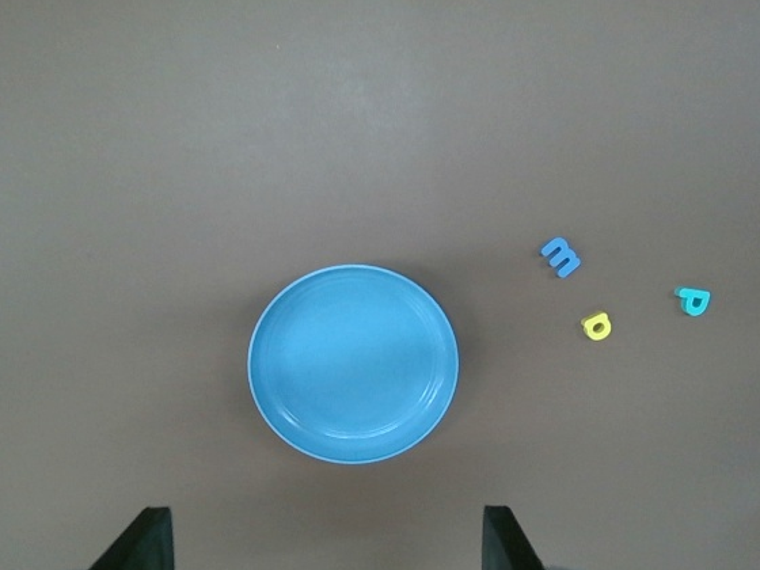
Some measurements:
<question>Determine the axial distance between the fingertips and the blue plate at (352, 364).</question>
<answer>roughly 34.8 cm</answer>
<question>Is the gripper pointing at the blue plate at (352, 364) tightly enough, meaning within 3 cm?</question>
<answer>yes</answer>
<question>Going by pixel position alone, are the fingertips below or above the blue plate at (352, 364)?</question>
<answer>below</answer>
